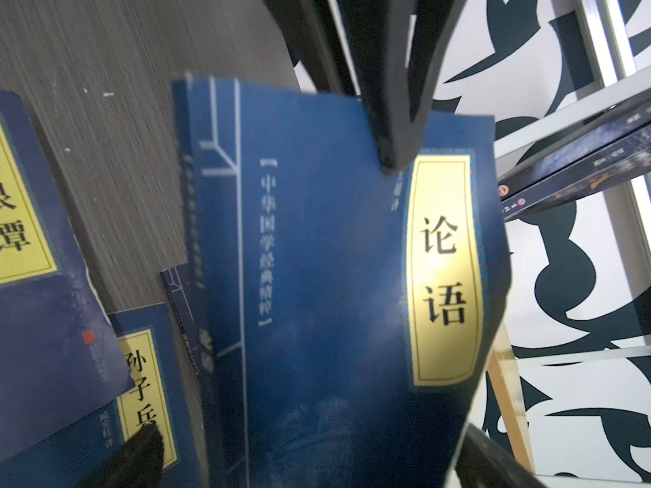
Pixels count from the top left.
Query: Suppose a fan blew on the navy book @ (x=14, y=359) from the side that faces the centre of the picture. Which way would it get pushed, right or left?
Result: Left
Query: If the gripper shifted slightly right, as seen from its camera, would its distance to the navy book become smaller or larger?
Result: Larger
